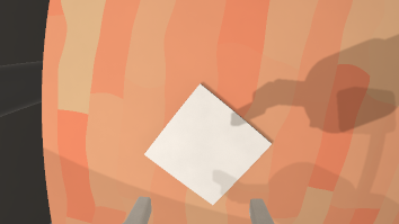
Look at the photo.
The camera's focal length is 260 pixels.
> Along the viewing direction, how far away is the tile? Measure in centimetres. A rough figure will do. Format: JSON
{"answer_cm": 27}
